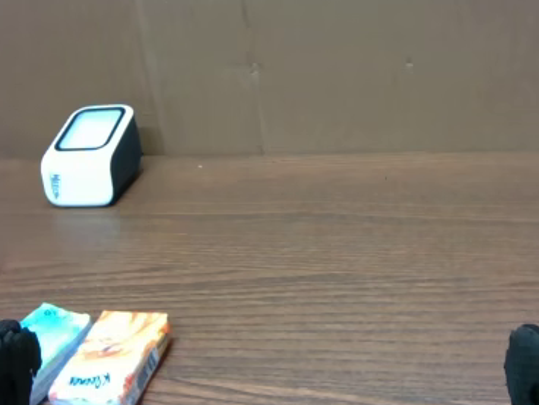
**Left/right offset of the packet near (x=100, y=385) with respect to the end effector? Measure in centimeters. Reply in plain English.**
Laterally, the packet near (x=100, y=385) lies away from the gripper tips by 11.1 centimeters to the left.

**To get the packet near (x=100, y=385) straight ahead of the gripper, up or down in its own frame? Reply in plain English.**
To aim directly at the packet near (x=100, y=385), the end effector must shift, in its own frame, down.

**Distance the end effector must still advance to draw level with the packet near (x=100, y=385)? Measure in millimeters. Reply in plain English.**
Depth-wise, along the approach, the packet near (x=100, y=385) lies in front of the fingers by 137 millimeters.

